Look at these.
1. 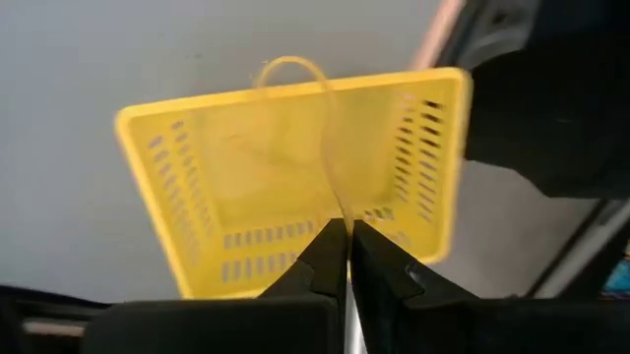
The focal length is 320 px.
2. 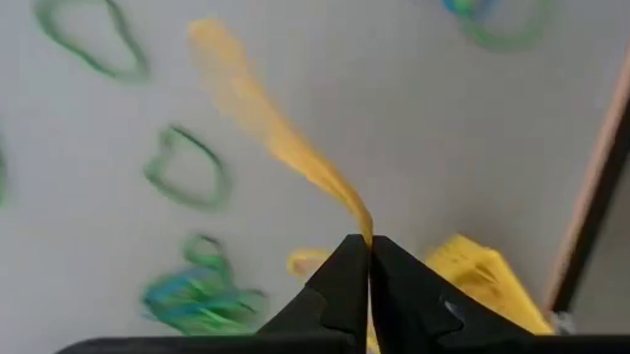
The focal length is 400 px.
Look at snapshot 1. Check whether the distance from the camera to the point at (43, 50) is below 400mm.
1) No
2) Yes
2
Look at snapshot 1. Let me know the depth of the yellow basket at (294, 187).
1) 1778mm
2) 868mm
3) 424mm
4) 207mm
4
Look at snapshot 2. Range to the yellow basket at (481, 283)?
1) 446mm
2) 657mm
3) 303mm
3
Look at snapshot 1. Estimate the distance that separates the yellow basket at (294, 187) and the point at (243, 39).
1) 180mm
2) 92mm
2
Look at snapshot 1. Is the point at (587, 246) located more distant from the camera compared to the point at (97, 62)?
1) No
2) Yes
2
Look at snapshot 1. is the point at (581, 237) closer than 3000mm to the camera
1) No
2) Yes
2
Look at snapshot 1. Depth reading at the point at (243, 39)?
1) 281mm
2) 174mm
2
